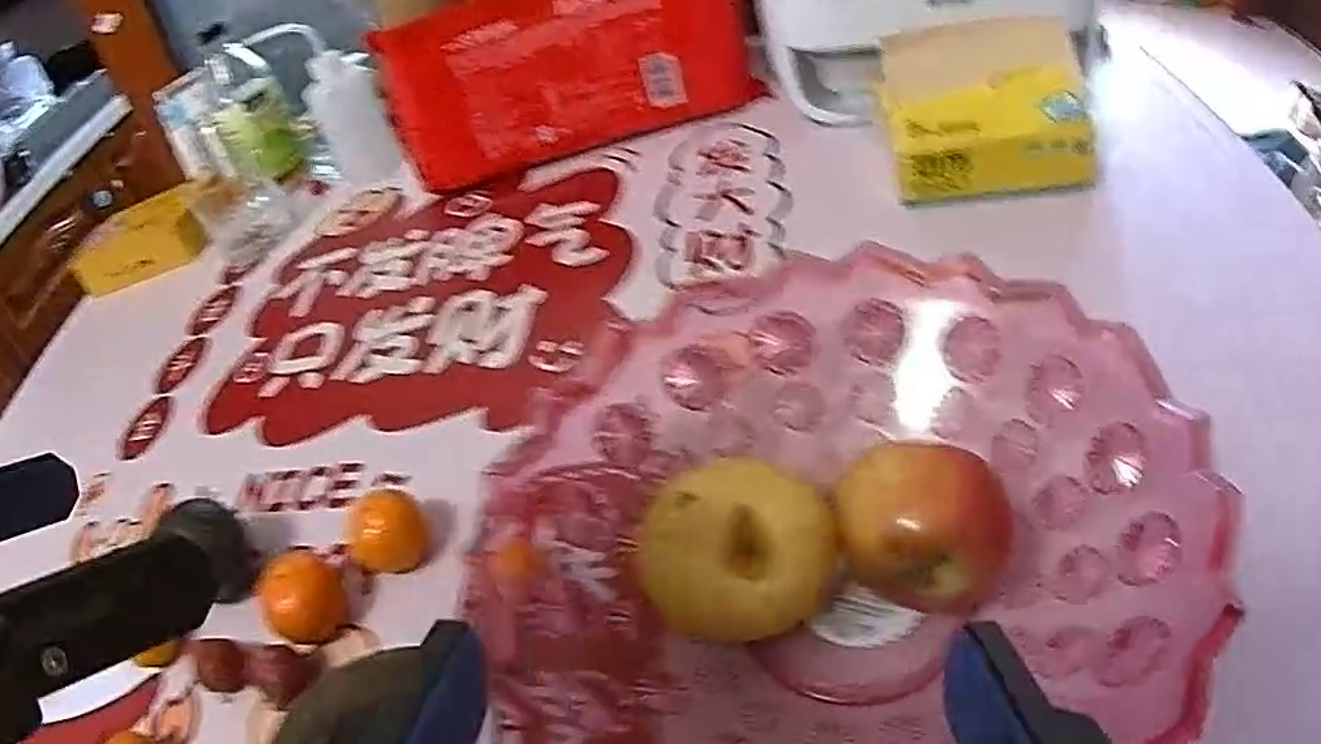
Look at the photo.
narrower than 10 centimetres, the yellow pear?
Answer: Yes.
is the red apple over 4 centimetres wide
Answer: Yes.
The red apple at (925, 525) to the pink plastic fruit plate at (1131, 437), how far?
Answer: ~9.5 centimetres.
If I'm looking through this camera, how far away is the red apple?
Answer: ~26.5 centimetres.
